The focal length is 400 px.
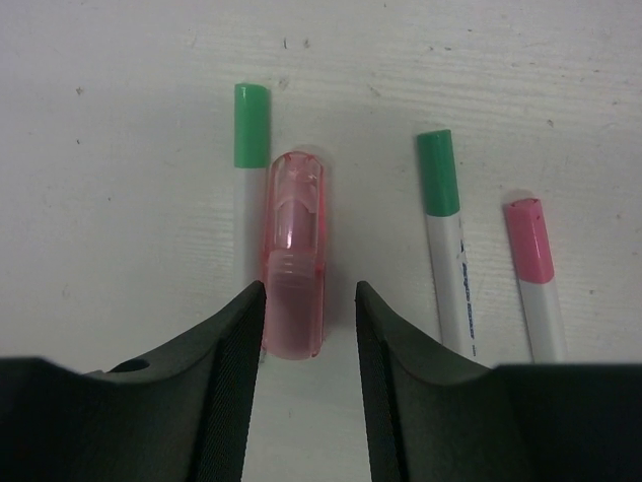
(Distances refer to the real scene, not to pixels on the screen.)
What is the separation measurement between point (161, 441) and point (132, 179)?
5.36 inches

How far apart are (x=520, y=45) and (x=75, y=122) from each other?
17.5 centimetres

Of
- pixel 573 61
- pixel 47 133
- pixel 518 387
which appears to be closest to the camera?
pixel 518 387

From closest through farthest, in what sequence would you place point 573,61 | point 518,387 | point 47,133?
point 518,387, point 573,61, point 47,133

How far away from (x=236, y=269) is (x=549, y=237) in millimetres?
127

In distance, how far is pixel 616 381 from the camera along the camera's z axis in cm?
3.3

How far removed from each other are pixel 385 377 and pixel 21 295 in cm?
19.8

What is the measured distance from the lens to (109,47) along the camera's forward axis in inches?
6.12

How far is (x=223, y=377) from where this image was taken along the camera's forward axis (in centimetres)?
8.4

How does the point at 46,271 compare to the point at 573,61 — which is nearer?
the point at 573,61

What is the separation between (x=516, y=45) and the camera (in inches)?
5.29

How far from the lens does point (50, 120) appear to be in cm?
16.7

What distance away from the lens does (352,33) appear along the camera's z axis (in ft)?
0.46

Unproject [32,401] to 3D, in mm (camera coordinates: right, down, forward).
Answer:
(-25, 14, 35)

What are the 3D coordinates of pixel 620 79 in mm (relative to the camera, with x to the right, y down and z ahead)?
(102, -55, 132)

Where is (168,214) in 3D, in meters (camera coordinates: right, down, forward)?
(-0.065, -0.011, 0.170)

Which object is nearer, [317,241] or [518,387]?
[518,387]

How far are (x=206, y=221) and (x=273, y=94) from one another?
0.06 meters

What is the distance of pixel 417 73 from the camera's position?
0.464ft

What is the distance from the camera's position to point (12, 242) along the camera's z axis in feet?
0.61

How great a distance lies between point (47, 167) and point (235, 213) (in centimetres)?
8.7

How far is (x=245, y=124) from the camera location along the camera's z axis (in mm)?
149

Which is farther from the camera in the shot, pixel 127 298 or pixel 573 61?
pixel 127 298
